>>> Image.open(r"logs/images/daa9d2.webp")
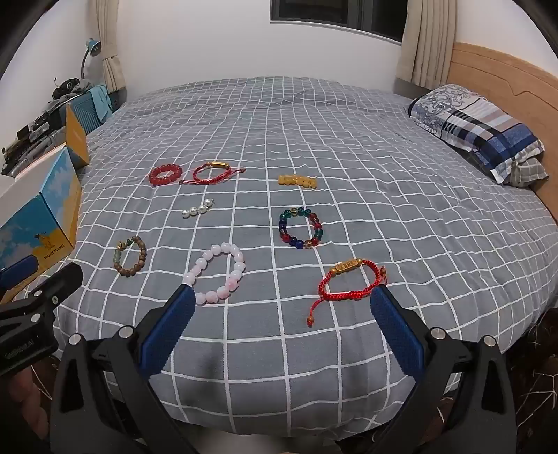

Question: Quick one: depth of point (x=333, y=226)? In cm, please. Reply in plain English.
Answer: Maybe 27.7cm.

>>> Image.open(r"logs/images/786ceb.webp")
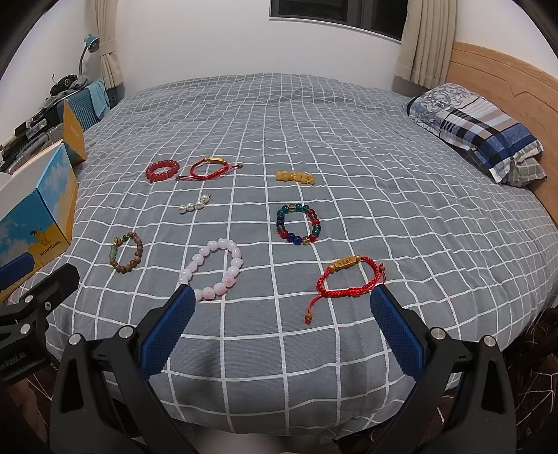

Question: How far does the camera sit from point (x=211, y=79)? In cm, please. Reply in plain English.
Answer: I'd say 92.8cm.

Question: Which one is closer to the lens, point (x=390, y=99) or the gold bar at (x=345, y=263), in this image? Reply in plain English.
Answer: The gold bar at (x=345, y=263) is closer.

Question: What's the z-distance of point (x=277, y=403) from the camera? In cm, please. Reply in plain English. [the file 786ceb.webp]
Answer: Maybe 12.7cm.

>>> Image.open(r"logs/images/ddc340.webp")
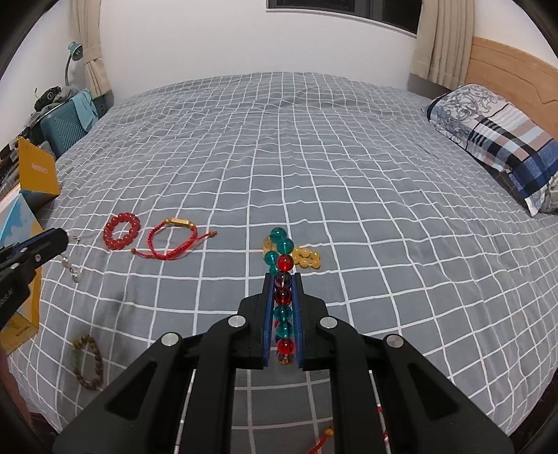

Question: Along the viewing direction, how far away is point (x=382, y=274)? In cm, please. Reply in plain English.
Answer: It's roughly 21.6cm from the lens.

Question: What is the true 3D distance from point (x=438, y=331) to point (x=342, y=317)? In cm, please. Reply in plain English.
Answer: I'd say 11.2cm.

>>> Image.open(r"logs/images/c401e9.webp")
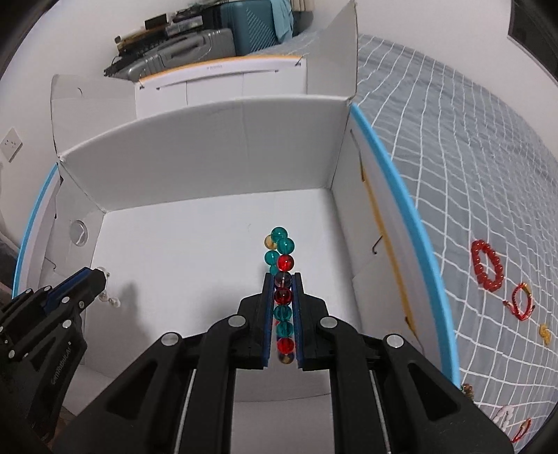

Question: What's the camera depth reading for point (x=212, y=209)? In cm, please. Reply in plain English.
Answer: I'd estimate 23.9cm.

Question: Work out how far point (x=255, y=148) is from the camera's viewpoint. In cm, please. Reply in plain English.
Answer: Somewhere near 19.5cm.

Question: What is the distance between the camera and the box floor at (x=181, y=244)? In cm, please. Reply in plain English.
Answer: That's 21.6cm.

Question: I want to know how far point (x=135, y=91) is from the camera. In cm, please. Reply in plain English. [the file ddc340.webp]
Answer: It's 81.7cm away.

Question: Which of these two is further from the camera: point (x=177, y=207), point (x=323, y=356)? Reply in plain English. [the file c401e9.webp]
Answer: Point (x=177, y=207), by depth.

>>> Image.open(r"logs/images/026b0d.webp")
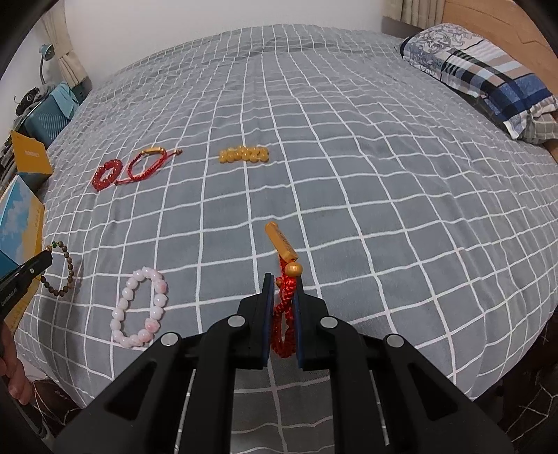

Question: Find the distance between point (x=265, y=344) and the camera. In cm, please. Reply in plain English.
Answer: Approximately 6.5cm.

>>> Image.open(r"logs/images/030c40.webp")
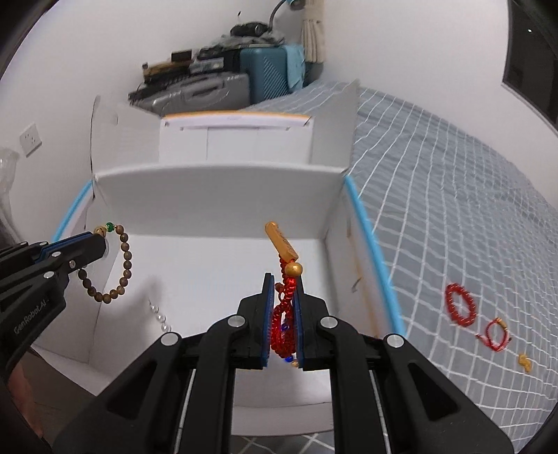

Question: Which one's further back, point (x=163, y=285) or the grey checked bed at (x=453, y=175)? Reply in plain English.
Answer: The grey checked bed at (x=453, y=175) is more distant.

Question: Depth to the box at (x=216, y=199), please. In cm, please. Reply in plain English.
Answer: About 24.9cm.

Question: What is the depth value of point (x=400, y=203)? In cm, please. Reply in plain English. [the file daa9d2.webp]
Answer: About 32.2cm from the camera.

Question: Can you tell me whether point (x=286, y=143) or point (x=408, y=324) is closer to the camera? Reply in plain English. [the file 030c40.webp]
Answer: Point (x=408, y=324) is nearer the lens.

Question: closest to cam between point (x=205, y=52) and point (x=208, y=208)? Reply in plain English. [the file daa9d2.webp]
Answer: The closer one is point (x=208, y=208).

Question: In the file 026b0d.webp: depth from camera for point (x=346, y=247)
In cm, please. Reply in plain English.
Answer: The depth is 18.0cm.

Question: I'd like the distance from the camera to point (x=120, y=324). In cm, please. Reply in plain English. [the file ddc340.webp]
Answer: Roughly 16.1cm from the viewpoint.

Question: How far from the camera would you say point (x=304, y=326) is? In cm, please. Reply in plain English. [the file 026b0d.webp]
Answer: 7.2cm.

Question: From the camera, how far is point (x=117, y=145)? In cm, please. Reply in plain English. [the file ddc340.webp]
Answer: Looks like 51.5cm.

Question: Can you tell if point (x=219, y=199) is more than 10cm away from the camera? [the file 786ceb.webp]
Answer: yes

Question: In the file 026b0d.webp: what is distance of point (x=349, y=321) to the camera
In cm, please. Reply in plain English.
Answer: Its depth is about 14.4cm.

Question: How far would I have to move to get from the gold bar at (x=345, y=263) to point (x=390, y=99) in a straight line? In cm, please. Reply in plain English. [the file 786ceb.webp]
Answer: The distance is about 109.0cm.

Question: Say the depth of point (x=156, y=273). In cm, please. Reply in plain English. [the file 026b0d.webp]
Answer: It's roughly 16.4cm from the lens.

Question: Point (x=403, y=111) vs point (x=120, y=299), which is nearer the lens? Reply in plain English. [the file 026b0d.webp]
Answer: point (x=120, y=299)

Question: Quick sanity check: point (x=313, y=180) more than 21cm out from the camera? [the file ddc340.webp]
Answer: yes

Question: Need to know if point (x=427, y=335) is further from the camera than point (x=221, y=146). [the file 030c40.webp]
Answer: no

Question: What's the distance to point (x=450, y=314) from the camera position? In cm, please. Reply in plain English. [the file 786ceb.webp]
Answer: About 16.9cm from the camera.

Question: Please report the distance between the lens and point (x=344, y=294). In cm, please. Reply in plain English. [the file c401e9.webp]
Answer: About 19.0cm.

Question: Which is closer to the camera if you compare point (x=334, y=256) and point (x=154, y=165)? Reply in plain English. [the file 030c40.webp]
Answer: Point (x=154, y=165) sits closer.

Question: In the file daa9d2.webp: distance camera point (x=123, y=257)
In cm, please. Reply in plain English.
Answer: About 22.3cm.

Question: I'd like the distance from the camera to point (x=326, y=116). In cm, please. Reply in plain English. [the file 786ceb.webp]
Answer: 66.6cm from the camera.

